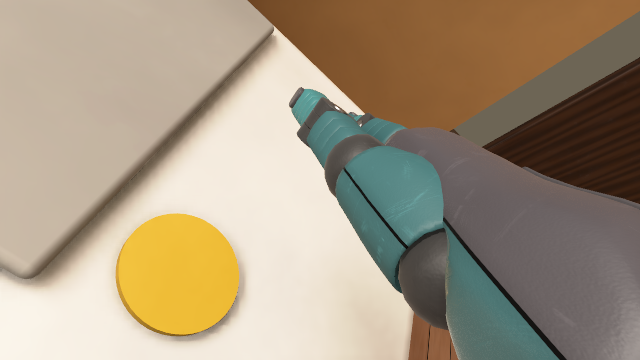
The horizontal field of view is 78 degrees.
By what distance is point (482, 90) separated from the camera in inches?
57.76

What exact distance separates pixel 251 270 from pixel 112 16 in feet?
0.623

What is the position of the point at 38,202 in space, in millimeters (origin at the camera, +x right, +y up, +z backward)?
(-130, -10, -185)

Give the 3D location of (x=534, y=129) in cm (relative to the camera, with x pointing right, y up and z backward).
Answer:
(79.2, 18.6, -147.1)

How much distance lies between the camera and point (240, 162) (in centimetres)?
29.0

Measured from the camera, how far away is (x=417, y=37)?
1409 mm

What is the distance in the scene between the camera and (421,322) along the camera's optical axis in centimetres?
156.5

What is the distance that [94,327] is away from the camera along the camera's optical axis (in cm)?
18.6

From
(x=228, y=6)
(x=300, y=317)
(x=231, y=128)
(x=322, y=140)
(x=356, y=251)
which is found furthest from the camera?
(x=228, y=6)

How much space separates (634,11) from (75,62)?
1.505m

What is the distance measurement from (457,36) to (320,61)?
0.513 metres

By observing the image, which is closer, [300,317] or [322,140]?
[322,140]

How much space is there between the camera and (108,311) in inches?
7.57

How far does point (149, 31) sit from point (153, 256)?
160 mm

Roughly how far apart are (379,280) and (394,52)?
1.285 metres

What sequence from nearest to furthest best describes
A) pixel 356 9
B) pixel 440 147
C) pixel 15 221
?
1. pixel 440 147
2. pixel 15 221
3. pixel 356 9

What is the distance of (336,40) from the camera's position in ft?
4.915

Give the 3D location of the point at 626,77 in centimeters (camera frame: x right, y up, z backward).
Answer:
(98.1, 32.8, -127.5)

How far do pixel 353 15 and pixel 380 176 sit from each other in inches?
57.09

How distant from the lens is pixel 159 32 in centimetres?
28.3

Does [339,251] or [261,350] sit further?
[339,251]

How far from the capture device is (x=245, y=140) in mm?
304

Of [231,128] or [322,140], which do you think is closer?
[322,140]
